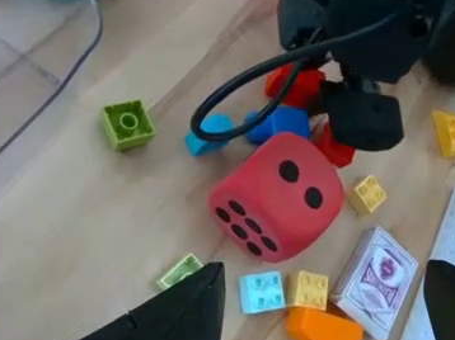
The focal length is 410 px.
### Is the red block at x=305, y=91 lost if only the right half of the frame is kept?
no

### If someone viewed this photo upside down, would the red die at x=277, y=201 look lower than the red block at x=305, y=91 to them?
no

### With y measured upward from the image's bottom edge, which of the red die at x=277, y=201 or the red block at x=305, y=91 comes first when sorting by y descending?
the red block

